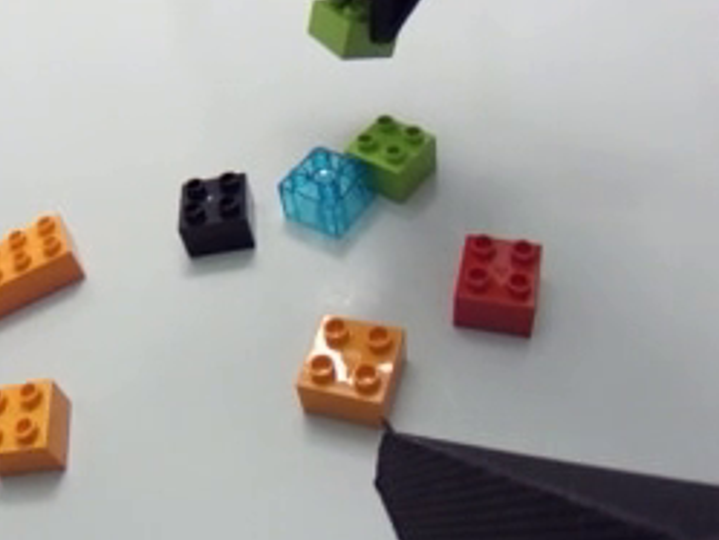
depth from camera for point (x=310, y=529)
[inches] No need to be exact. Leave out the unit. 8
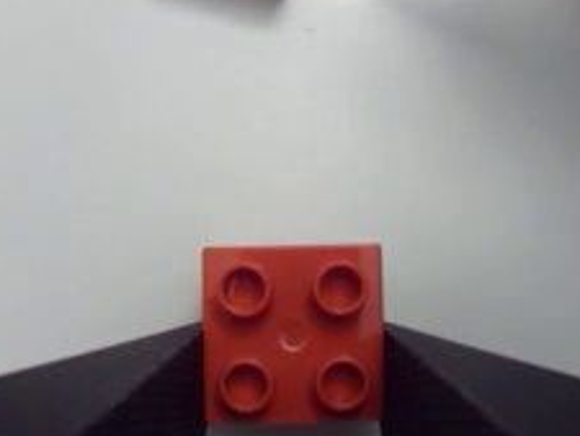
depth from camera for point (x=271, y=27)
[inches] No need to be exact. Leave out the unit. 5
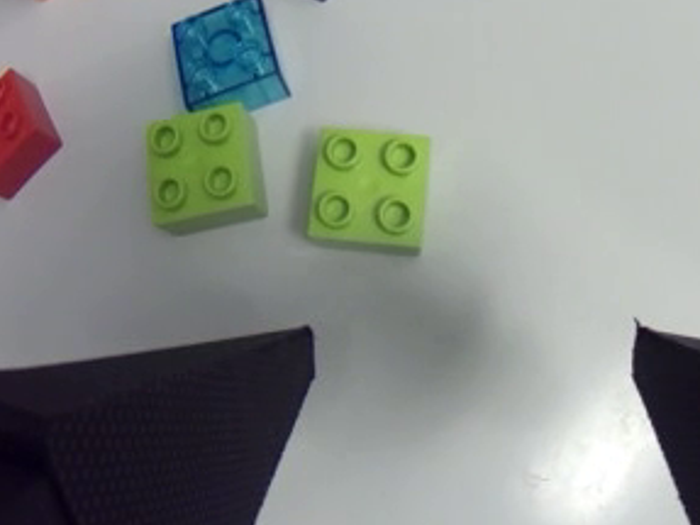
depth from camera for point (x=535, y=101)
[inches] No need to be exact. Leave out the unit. 7
